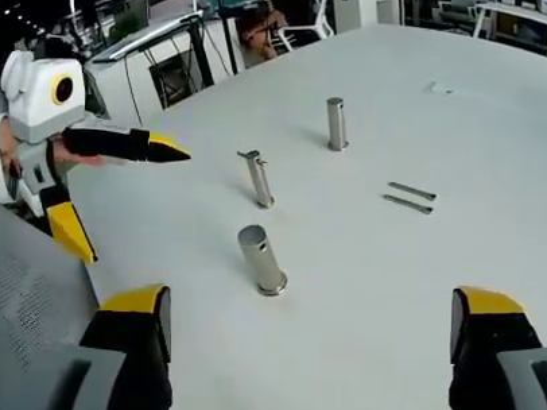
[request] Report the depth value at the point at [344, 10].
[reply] approx. 2967 millimeters
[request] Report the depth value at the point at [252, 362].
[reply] approx. 183 millimeters
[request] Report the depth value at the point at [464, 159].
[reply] approx. 283 millimeters
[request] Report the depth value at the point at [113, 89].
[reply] approx. 1588 millimeters
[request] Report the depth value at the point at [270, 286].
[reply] approx. 218 millimeters
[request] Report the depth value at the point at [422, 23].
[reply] approx. 3860 millimeters
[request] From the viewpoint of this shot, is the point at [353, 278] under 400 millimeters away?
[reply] yes
